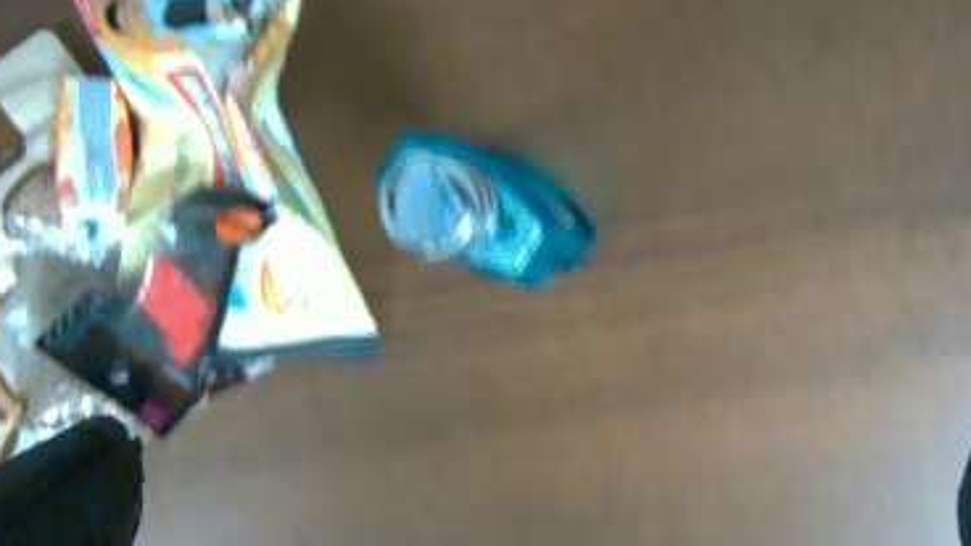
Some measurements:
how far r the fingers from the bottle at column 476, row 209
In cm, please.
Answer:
That's about 17.5 cm.
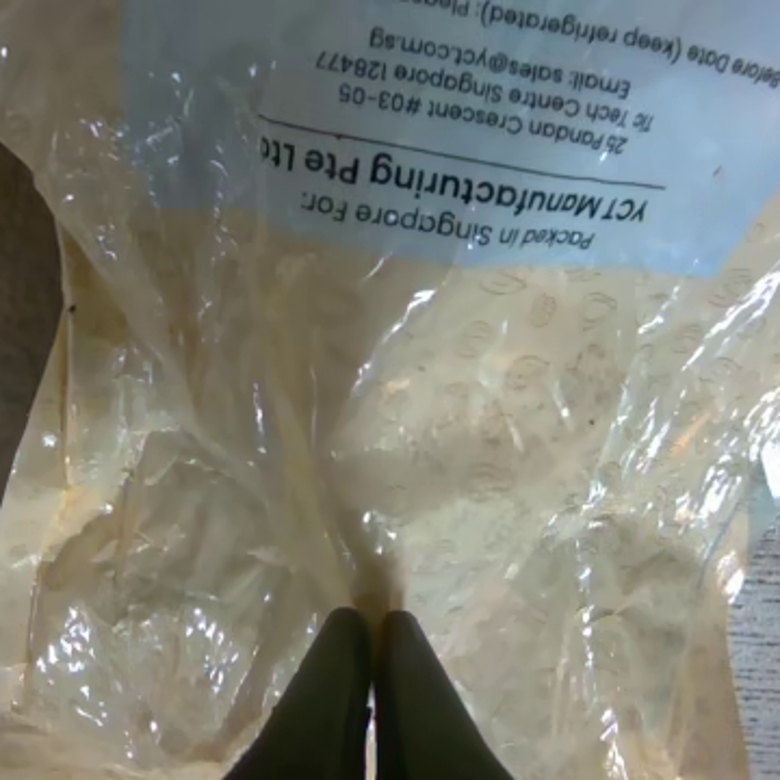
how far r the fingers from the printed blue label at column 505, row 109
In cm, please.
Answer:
That's about 7.4 cm.
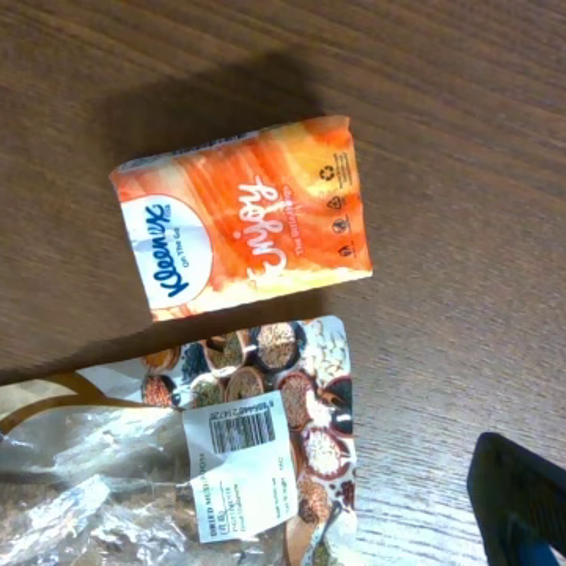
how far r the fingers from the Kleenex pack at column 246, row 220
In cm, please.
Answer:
That's about 8.3 cm.
